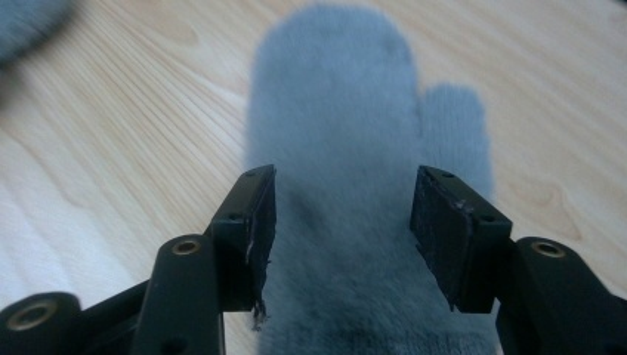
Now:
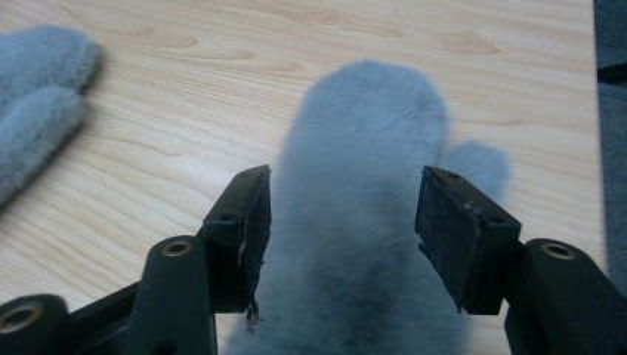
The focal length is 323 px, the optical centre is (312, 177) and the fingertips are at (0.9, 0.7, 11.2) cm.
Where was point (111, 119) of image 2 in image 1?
[34, 110]
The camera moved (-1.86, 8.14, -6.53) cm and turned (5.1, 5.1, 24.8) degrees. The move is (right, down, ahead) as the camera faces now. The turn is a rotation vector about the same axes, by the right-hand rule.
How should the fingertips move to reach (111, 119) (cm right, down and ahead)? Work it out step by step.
In image 1: (34, 110)
Lens distortion: small
Corrected for the turn = (34, 110) rotated by (-5.1, -5.1, -24.8) degrees = (-17, 274)
Disparity in y = 274 - 119 = 155 px
Pixels from centre = 274 - 177 = 97 px
Depth = (focal length * move down - pixels from centre * move ahead) / disparity = (323 * 8.14 - 97 * (-6.53)) / 155 = (2629.22 - (-633.41)) / 155 = 3262.63 / 155 = 21.0 cm
Right of the camera = (x - centre x) * depth / focal length = (111 - 312) * 21.0 / 323 = -13.1 cm
Down from the camera = (y - centre y) * depth / focal length = (119 - 177) * 21.0 / 323 = -3.8 cm
From the fingertips = (right, down, depth) - fingertips = (-13.1, -3.8, 21.0) - (0.9, 0.7, 11.2) = (-14.0, -4.5, 9.8) cm
Between the fingers? no
